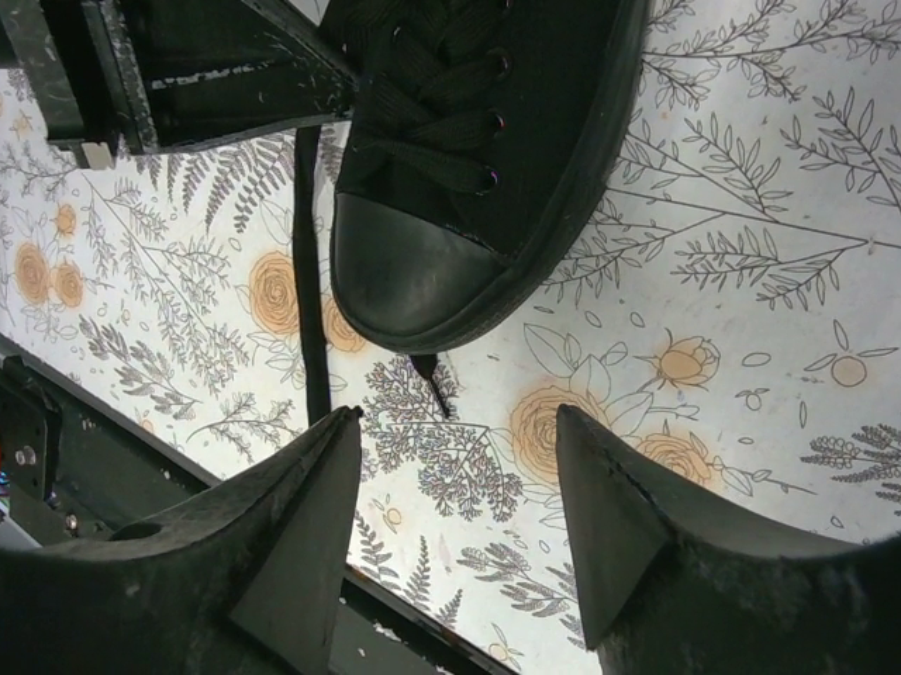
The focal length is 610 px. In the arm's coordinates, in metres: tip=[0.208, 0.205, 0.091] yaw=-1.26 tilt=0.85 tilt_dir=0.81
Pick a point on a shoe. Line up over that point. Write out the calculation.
Shoe: pixel (497, 85)
Where the gripper would land: (574, 361)
Error right in the picture: about -0.010 m
Error up in the picture: about 0.089 m
Picture right, in the arm's axes = (cos(yaw), sin(yaw)) = (cos(-1.26), sin(-1.26)) = (0.306, -0.952)
Picture up, in the arm's axes = (-sin(yaw), cos(yaw)) = (0.952, 0.306)
Move = error right * picture right + error up * picture up = -0.010 * (0.306, -0.952) + 0.089 * (0.952, 0.306) = (0.082, 0.037) m
Target = tip + move = (0.208, 0.205) + (0.082, 0.037) = (0.290, 0.242) m
Length of the move = sqrt(0.082^2 + 0.037^2) = 0.090 m
Lined up to begin with (within 0.02 m)? 0.090 >= 0.02, so no
